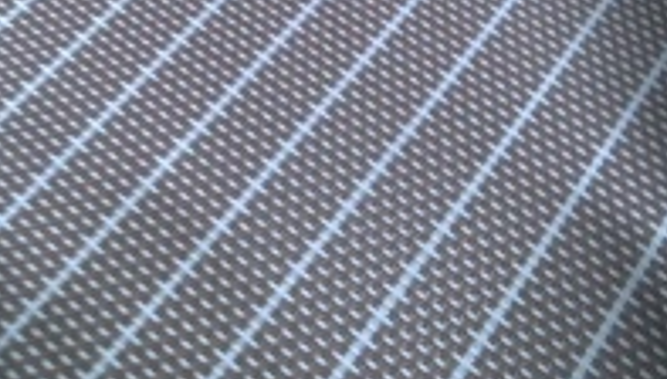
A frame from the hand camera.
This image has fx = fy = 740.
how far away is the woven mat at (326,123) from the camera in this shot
Approximately 11.4 centimeters.
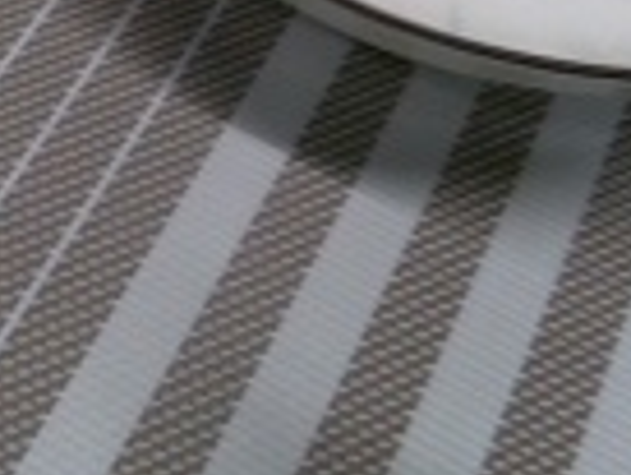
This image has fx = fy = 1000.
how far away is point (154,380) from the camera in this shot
Approximately 14.7 centimeters.
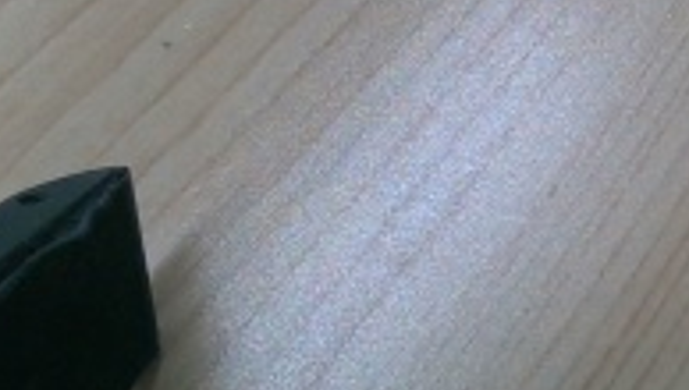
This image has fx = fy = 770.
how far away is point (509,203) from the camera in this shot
Approximately 10.1 centimeters.
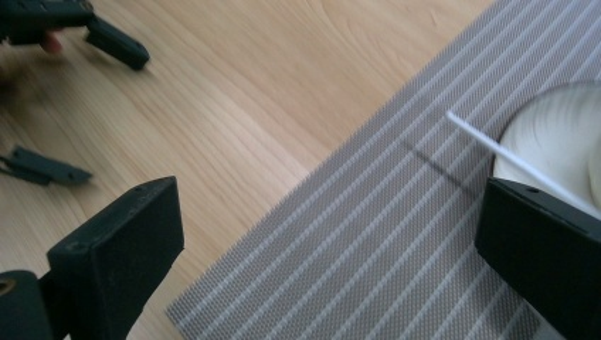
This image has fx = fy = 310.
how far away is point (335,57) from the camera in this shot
Approximately 24.4 centimeters.
